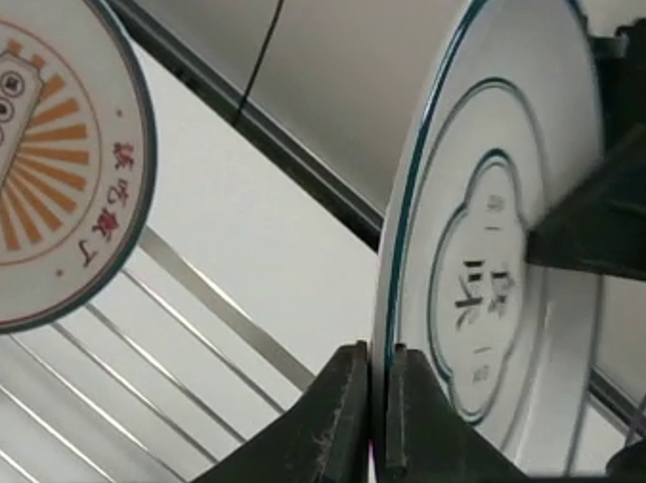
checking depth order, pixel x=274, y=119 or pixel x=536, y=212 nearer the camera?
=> pixel x=536, y=212
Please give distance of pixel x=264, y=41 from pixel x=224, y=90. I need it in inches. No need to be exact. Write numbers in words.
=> three inches
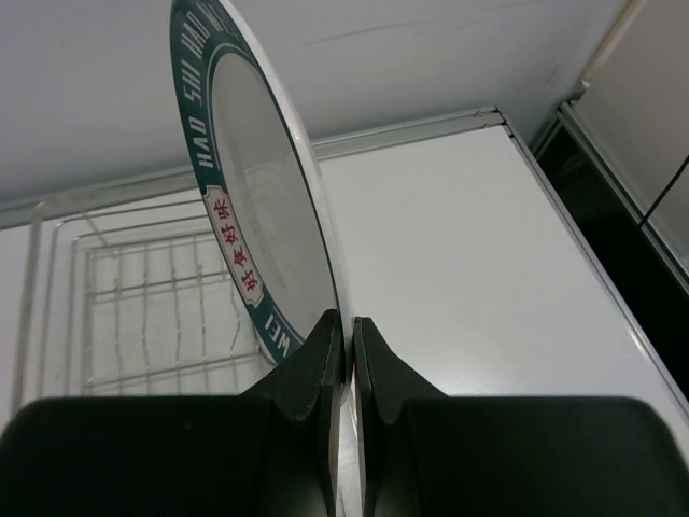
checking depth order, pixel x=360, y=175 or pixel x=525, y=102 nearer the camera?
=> pixel x=360, y=175
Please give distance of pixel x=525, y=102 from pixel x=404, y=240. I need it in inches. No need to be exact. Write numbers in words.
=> seventeen inches
